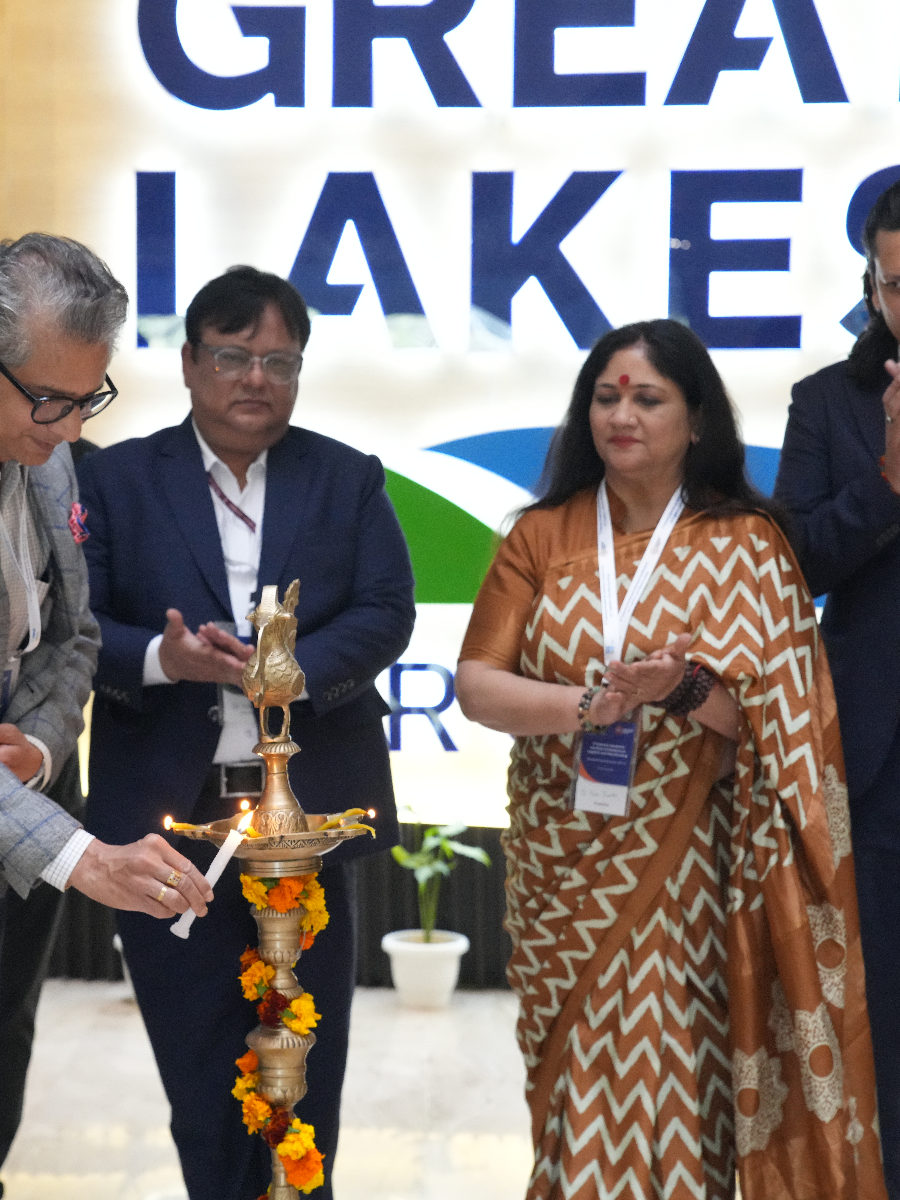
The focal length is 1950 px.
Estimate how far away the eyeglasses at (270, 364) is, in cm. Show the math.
Edges: (200, 349), (301, 360)
Actual span ≈ 15.0 cm
Span in the image = √((301 - 200)² + (360 - 349)²) = 102 px
Distance = focal length · actual span / span in the image = 1950 · 15.0 / 102 = 286.8 cm
